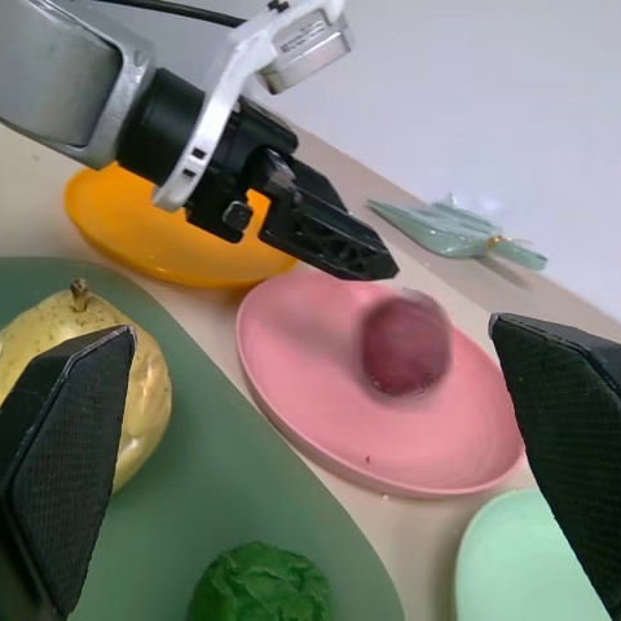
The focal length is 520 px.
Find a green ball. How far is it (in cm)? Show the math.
Location: (261, 585)
Edge pixels: (198, 581), (327, 581)
Span in the image = 327 − 198 = 129 px
Real span ≈ 4.1 cm
Depth = focal length × real span ÷ span in the image = 520 × 4.1 ÷ 129 = 16.5 cm
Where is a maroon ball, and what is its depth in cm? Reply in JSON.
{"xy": [408, 342], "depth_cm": 34.1}
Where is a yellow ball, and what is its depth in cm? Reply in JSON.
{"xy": [146, 404], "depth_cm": 18.6}
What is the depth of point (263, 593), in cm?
15.3
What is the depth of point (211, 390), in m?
0.29
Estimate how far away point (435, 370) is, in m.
0.34
